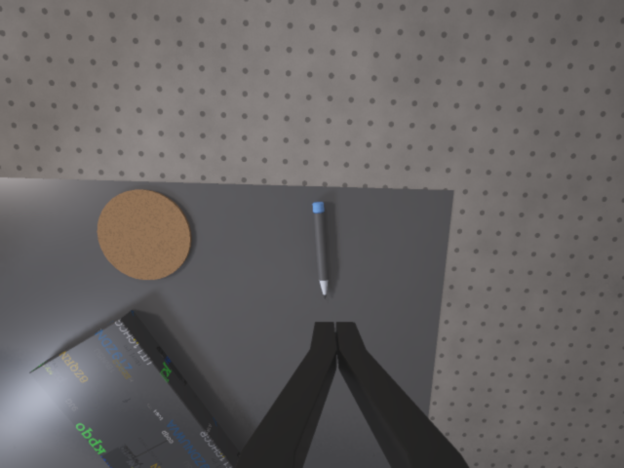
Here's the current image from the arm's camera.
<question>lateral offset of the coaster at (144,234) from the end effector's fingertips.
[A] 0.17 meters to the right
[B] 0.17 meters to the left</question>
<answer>B</answer>
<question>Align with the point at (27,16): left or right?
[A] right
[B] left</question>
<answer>B</answer>
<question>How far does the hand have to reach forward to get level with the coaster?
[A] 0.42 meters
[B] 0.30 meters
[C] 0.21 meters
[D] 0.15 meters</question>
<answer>D</answer>
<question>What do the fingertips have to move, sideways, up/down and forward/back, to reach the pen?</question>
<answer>0.00 meters to the left, 0.01 meters up and 0.15 meters forward</answer>
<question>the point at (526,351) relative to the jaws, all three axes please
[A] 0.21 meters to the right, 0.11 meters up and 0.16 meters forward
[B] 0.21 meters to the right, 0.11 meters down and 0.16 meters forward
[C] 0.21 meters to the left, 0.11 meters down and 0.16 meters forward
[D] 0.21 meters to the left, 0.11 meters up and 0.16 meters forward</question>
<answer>B</answer>
